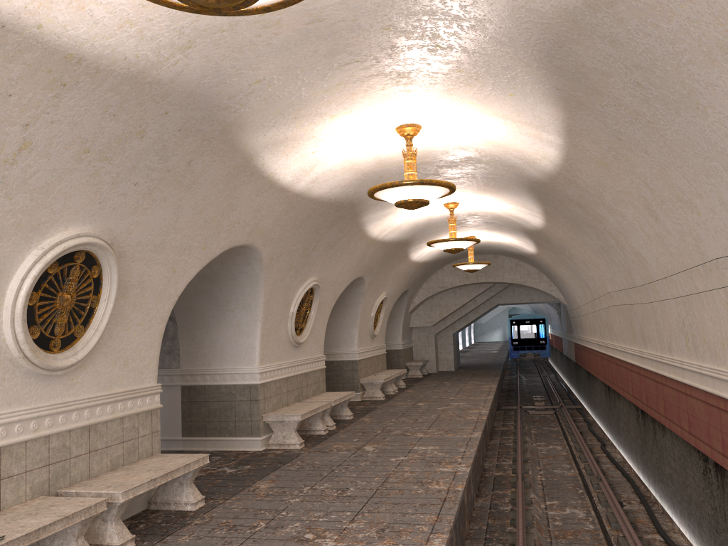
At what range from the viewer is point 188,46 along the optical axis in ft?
14.6

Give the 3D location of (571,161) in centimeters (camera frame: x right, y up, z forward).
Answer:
(225, 121, 684)

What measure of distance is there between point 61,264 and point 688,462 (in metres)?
7.27

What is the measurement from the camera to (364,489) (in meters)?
6.81

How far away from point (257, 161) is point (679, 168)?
4.01m

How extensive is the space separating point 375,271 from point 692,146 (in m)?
10.5

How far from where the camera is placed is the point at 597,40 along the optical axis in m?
4.00

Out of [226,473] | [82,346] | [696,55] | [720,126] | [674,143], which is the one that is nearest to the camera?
[696,55]

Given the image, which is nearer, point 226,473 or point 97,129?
point 97,129

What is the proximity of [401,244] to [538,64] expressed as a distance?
966cm

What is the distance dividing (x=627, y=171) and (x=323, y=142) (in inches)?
126

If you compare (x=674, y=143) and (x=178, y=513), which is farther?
(x=178, y=513)

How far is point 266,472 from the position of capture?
783 centimetres

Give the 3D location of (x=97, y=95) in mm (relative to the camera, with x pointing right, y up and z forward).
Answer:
(-1849, 1228, 4366)

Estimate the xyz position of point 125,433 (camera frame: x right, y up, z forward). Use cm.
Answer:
(-234, -157, 617)

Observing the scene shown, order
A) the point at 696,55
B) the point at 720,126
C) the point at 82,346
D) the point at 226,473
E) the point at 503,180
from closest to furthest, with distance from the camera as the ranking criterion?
the point at 696,55
the point at 720,126
the point at 82,346
the point at 226,473
the point at 503,180

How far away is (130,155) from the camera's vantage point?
5113mm

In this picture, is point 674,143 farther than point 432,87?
No

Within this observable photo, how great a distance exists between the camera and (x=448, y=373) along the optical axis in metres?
22.3

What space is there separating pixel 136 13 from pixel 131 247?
8.16ft

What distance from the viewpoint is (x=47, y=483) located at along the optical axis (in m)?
5.14

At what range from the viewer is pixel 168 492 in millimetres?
6381

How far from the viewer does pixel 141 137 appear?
5.04m
